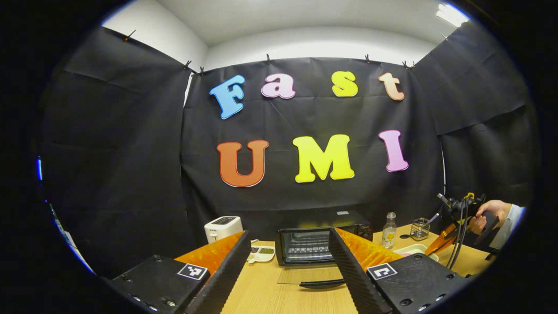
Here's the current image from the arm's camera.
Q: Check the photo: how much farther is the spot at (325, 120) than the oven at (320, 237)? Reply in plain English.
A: About 11.7 inches further away.
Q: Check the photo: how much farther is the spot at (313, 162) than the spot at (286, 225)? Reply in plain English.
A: About 13.7 inches further away.
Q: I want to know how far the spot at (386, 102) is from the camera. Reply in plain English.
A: Depth: 36.0 inches.
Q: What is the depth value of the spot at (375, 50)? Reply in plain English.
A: It's about 40.8 inches away.
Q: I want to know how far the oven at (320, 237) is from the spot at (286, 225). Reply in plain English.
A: Around 9.1 inches.
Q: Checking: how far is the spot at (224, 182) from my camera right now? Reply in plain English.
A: Roughly 35.8 inches from the viewpoint.
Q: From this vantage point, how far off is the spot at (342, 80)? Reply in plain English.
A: About 39.0 inches.
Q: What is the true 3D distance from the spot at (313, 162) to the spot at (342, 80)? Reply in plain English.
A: ~27.7 inches
